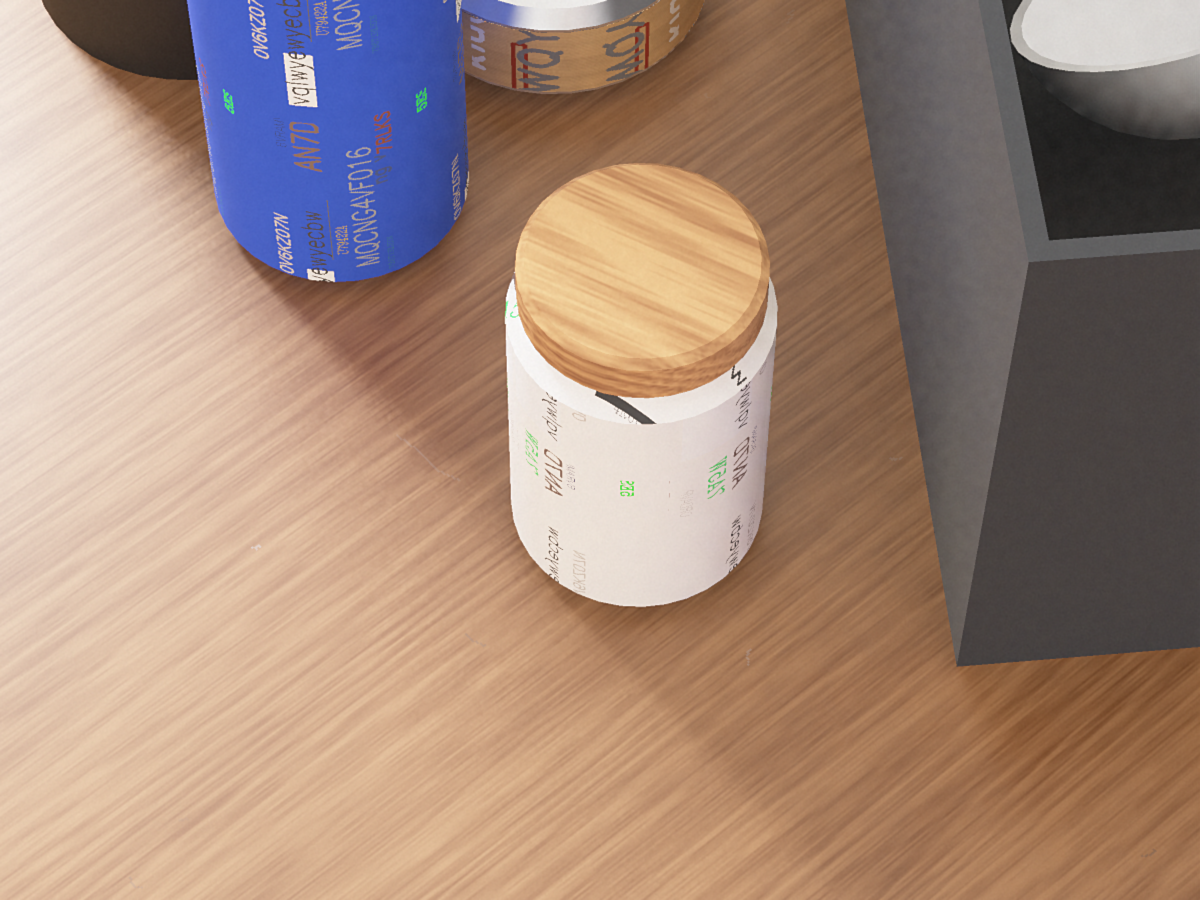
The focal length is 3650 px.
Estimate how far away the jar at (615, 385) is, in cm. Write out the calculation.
True size ≈ 6.1 cm
Edges: (508, 385), (771, 385)
Size in the image = 771 - 508 = 263 px
Depth = focal length × true size / size in the image = 3650 × 6.1 / 263 = 84.7 cm
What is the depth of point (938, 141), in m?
0.854
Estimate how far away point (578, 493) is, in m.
0.853
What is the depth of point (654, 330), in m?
0.812
